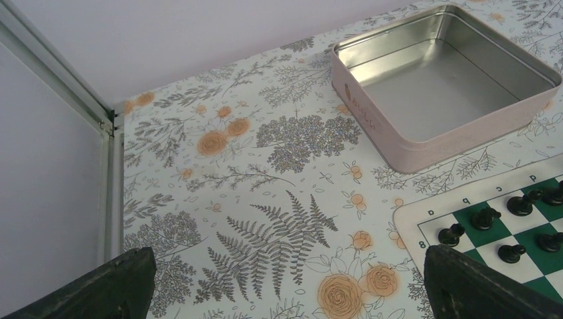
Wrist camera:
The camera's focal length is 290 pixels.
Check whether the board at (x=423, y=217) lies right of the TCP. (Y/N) Y.
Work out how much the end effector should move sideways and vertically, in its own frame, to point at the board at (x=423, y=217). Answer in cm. 13.6 centimetres to the right, 10.2 centimetres down.
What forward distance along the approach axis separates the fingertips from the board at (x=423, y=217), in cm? 16.3 centimetres.
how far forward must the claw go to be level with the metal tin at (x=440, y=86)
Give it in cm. 31.2 centimetres.
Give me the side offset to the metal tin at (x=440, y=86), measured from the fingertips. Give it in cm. 20.2 centimetres to the right.
